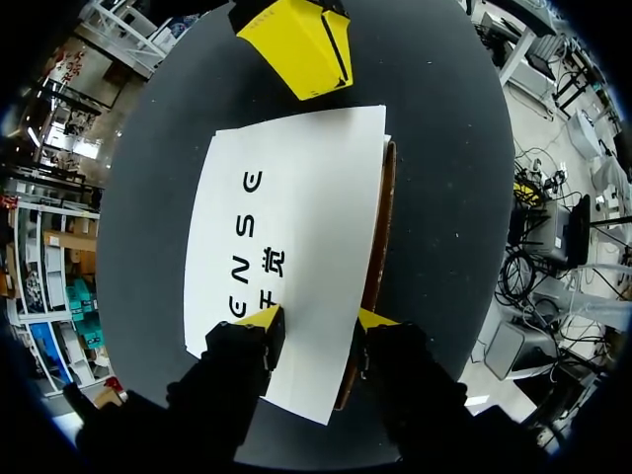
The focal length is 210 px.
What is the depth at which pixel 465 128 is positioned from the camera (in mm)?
135

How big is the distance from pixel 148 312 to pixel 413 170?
361 millimetres

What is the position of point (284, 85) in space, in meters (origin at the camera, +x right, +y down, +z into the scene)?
(-0.034, -0.152, 0.176)

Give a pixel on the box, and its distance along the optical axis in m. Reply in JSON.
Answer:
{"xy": [297, 218], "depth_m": 0.103}

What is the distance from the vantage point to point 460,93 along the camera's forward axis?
135 mm

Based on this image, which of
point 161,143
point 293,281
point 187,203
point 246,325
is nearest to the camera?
point 246,325

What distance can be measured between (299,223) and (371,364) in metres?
0.07

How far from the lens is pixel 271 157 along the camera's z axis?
11.4 cm

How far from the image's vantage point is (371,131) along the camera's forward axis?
0.299ft

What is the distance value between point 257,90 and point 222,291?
0.20 metres

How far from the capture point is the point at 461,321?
129 mm

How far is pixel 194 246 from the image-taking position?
137mm

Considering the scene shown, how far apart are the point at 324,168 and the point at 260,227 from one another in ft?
0.15

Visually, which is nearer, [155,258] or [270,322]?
[270,322]

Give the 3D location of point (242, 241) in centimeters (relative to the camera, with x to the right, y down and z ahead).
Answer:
(-4.4, 0.5, 11.7)

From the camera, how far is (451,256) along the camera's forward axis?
0.444 feet

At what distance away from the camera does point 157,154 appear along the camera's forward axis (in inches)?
8.61

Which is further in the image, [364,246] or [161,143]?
[161,143]
